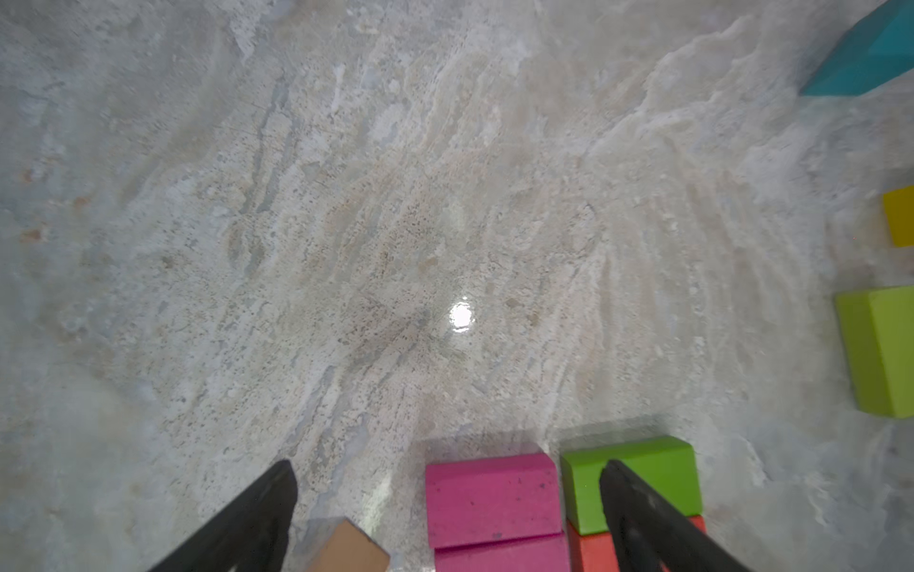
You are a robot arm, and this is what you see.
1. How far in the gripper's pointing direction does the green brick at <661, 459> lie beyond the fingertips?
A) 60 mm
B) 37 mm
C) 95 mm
B
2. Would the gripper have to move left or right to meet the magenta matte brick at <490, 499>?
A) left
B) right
B
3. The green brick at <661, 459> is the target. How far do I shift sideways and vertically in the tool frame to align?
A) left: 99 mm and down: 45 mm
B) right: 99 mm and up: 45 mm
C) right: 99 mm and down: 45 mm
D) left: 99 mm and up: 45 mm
C
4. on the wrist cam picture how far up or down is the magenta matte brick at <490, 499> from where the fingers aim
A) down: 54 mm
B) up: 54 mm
A
